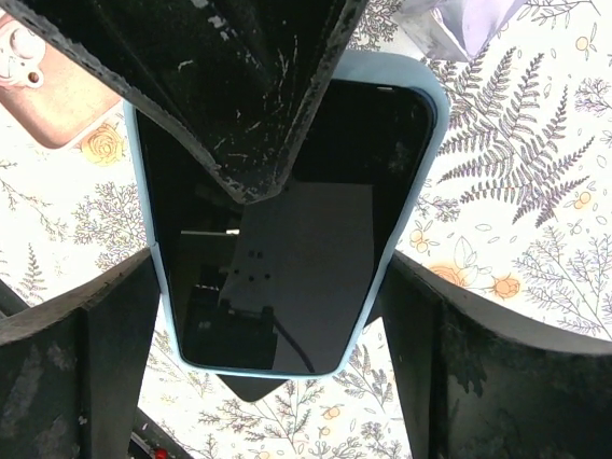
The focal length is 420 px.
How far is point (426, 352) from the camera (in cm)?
10.1
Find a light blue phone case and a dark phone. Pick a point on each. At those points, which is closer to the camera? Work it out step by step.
Light blue phone case: at (359, 66), depth ≈ 9.4 cm
Dark phone: at (270, 276), depth ≈ 13.1 cm
Depths: 9.4 < 13.1
Answer: light blue phone case
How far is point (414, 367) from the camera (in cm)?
11.1
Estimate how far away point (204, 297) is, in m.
0.137
